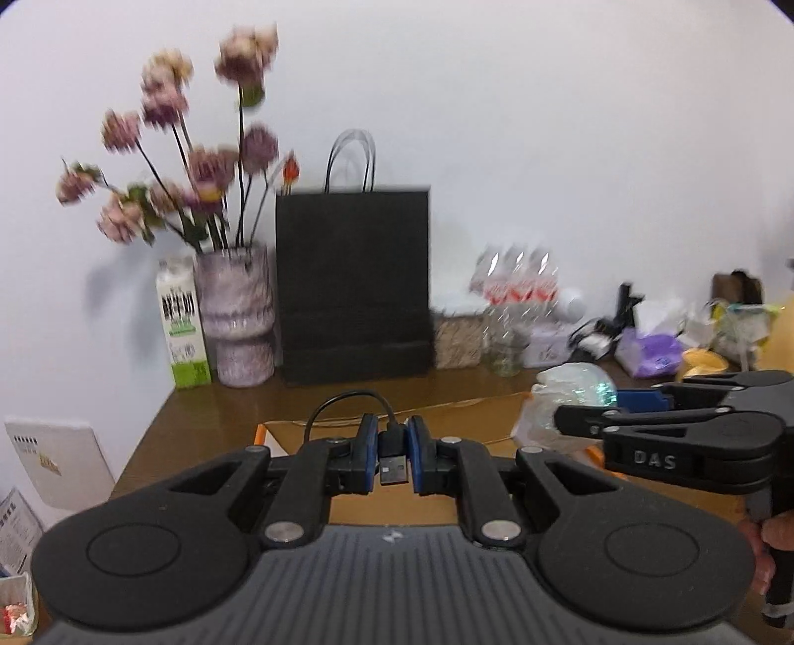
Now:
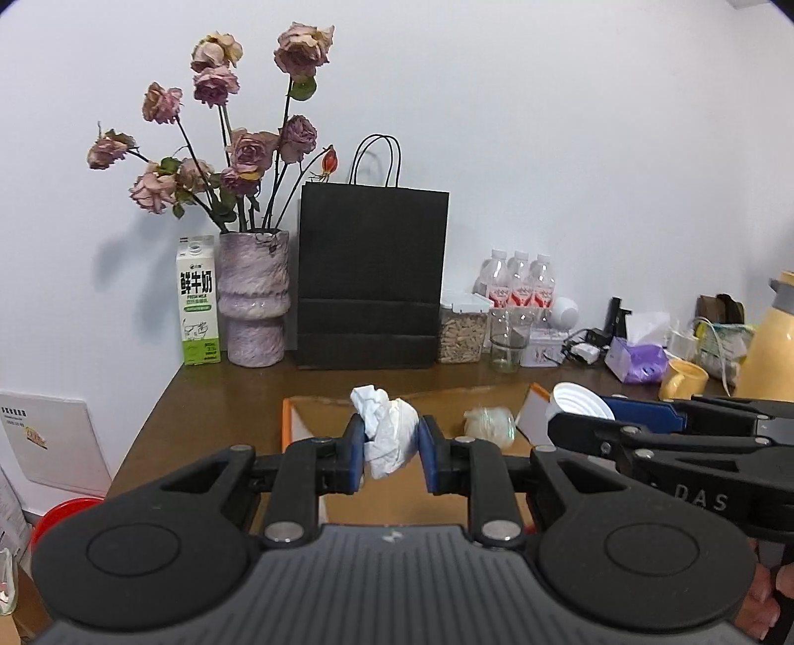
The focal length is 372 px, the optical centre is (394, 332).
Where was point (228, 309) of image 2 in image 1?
[211, 330]
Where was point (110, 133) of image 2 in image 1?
[75, 165]
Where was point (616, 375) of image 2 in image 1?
[625, 370]
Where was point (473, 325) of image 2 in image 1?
[469, 327]
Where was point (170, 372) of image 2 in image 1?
[163, 396]
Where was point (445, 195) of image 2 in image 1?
[424, 194]
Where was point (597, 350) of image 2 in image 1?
[606, 342]
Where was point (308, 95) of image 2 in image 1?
[259, 104]
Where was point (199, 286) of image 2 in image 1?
[181, 308]
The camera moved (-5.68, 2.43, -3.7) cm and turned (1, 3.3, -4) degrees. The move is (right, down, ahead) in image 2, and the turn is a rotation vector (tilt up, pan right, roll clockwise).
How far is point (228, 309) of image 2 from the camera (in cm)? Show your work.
In image 1: (211, 330)
Lens distortion: too large to triangulate
Estimated depth: about 59.8 cm
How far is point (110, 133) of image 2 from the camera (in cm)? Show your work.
In image 1: (75, 165)
Lens distortion: too large to triangulate
Estimated depth: about 39.0 cm
